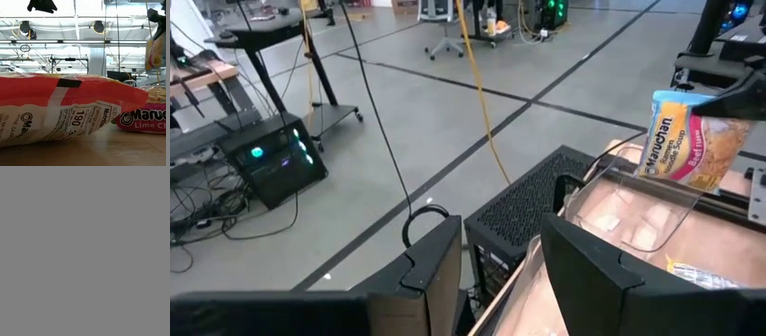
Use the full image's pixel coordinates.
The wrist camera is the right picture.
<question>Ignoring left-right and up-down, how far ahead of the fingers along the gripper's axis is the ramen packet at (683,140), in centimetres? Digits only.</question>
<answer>31.9</answer>
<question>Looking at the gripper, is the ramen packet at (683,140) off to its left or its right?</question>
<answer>right</answer>
